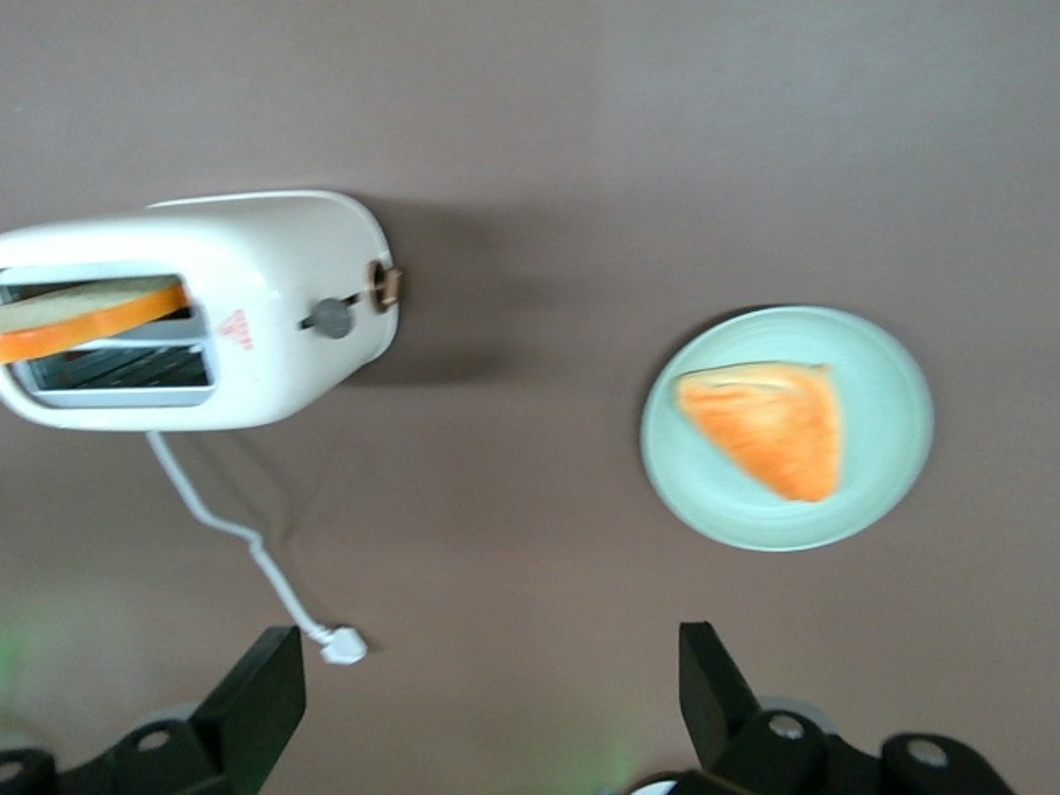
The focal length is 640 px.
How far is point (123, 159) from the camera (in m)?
0.500
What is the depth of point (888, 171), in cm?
41.6
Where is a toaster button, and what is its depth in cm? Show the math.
Position in the image: (335, 317)
Edge pixels: (314, 309), (352, 325)
Size in pixels = √((352 − 314)² + (325 − 309)²) = 41 px
Actual size ≈ 2.3 cm
Depth = focal length × actual size ÷ size in pixels = 640 × 2.3 ÷ 41 = 35.9 cm
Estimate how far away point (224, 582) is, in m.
0.645
